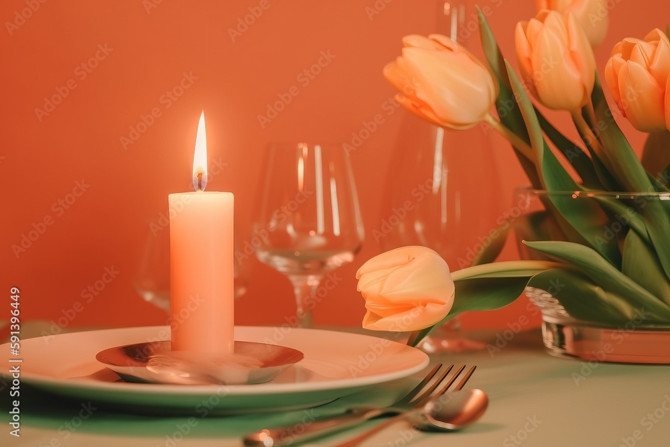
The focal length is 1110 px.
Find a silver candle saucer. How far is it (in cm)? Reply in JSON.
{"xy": [197, 363], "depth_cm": 63.4}
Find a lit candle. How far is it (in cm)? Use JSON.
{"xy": [202, 264], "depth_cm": 69.9}
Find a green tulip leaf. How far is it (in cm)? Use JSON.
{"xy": [558, 179], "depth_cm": 82.5}
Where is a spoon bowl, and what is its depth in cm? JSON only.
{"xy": [451, 411], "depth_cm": 62.4}
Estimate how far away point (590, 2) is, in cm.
82.6
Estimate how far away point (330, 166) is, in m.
1.10
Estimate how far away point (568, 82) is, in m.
0.78
